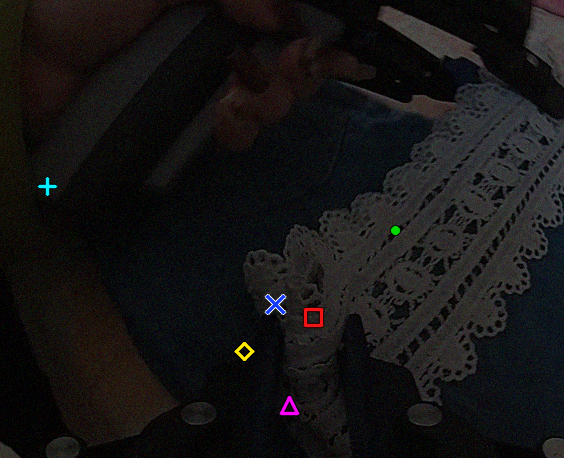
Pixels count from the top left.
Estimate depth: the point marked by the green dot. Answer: about 6.0 in
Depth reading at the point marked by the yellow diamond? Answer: about 5.5 in
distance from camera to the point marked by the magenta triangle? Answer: about 4.7 in
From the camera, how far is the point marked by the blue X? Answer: about 5.3 in
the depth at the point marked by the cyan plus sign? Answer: about 4.8 in
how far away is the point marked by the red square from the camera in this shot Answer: about 5.0 in
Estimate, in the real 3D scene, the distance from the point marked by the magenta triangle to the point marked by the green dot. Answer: about 2.8 in
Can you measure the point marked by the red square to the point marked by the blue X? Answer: about 0.6 in
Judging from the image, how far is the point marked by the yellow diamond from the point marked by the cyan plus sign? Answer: about 3.2 in
